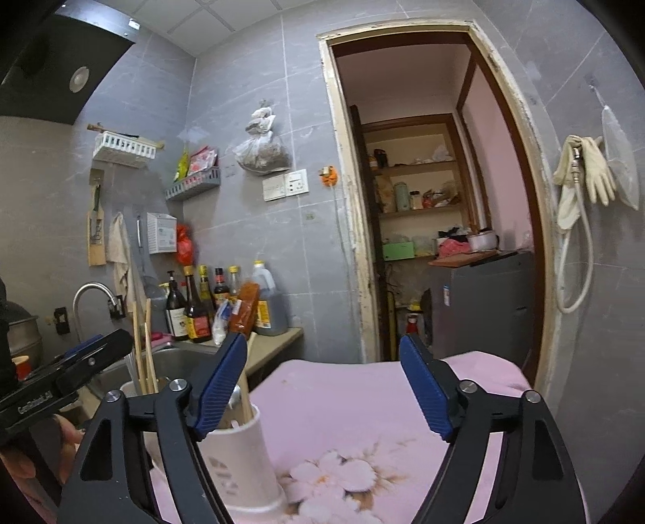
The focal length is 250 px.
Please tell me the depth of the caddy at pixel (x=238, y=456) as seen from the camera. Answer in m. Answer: The caddy at pixel (x=238, y=456) is at a depth of 0.145 metres.
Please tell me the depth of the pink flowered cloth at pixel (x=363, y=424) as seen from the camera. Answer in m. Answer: The pink flowered cloth at pixel (x=363, y=424) is at a depth of 0.298 metres.
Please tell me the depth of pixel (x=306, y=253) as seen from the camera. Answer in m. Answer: Pixel (x=306, y=253) is at a depth of 0.832 metres.
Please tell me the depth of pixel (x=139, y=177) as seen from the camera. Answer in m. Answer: Pixel (x=139, y=177) is at a depth of 0.760 metres.
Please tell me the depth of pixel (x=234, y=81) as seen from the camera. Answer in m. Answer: Pixel (x=234, y=81) is at a depth of 0.878 metres.
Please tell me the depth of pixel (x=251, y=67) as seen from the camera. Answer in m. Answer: Pixel (x=251, y=67) is at a depth of 0.845 metres.
